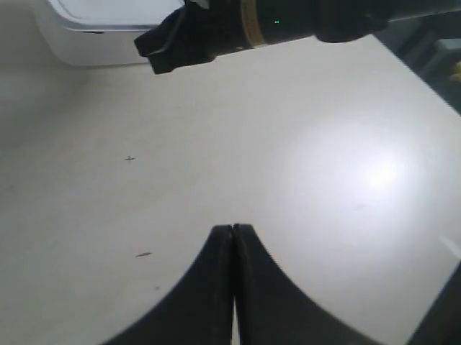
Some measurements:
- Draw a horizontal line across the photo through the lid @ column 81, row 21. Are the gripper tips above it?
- no
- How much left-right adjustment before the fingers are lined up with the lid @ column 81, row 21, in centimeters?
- left 14.8 cm
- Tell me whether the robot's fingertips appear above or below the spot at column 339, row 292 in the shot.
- above
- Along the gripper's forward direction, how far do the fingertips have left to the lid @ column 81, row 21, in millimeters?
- 276 mm
